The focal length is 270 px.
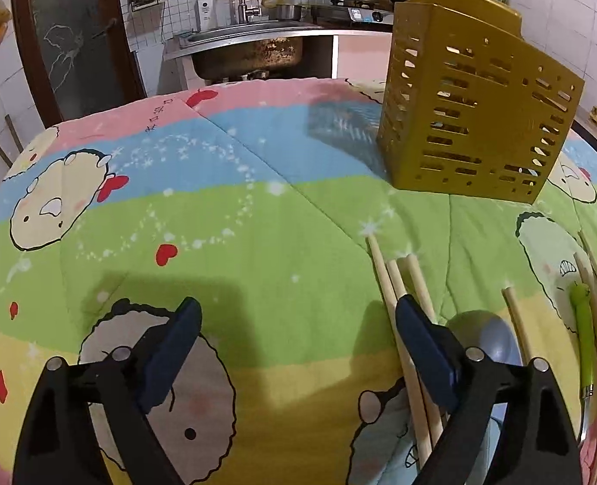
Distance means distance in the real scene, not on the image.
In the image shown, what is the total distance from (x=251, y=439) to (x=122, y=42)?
154.1 cm

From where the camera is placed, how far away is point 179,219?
15.9 centimetres

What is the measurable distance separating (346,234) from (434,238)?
0.185 feet

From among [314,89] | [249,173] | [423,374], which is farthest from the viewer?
[314,89]

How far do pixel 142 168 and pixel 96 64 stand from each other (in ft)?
4.532

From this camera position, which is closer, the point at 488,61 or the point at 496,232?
the point at 488,61

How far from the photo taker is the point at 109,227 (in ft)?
0.508

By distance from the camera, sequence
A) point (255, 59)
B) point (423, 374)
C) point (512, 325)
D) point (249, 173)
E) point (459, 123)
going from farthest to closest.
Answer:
point (255, 59)
point (249, 173)
point (459, 123)
point (512, 325)
point (423, 374)

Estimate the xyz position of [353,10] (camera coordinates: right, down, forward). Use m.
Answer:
(0.226, -0.935, 0.757)

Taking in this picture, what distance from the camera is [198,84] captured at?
0.862 meters

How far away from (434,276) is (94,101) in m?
1.639

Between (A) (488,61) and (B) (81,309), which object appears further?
(B) (81,309)

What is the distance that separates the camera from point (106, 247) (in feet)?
0.476

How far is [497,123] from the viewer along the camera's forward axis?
12.7 centimetres

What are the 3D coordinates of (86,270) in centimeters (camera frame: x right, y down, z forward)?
(-13.9, 2.0, 13.4)

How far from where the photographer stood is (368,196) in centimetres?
17.1

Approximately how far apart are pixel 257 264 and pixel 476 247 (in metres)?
0.136

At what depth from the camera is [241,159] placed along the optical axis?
0.193 meters

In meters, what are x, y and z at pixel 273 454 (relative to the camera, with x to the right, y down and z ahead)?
(-0.010, 0.088, 0.084)

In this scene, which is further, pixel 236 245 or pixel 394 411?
pixel 236 245

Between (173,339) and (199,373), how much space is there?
35mm

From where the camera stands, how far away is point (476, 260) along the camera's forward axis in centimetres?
13.8

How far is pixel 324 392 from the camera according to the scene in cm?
10.2
